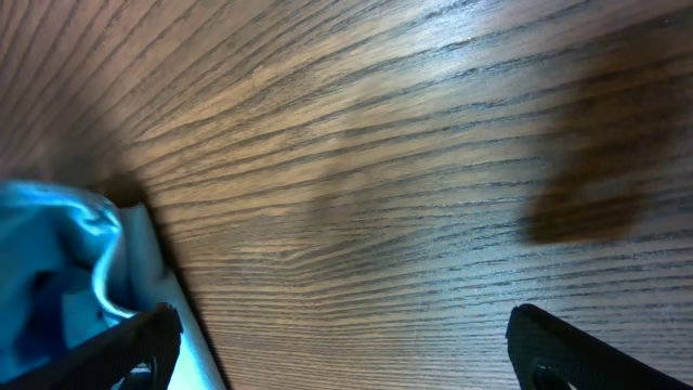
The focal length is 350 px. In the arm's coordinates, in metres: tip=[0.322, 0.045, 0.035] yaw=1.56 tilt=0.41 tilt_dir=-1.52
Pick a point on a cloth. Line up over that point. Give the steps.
Cloth: at (85, 274)
Spot straight below the gripper: (392, 238)
Offset right in the picture ≈ -0.174 m
Offset up in the picture ≈ -0.059 m
Picture right, in the arm's axes = (cos(yaw), sin(yaw)) = (cos(1.56), sin(1.56)) = (0.011, 1.000)
Picture up, in the arm's axes = (-sin(yaw), cos(yaw)) = (-1.000, 0.011)
Move = offset right * picture right + offset up * picture up = -0.174 * (0.011, 1.000) + (-0.059) * (-1.000, 0.011) = (0.057, -0.175) m
Target = tip + move = (0.322, 0.045) + (0.057, -0.175) = (0.379, -0.130) m
Distance to move = sqrt(0.057^2 + (-0.175)^2) = 0.184 m
Lined up before the move (within 0.02 m)? 0.184 >= 0.02, so no
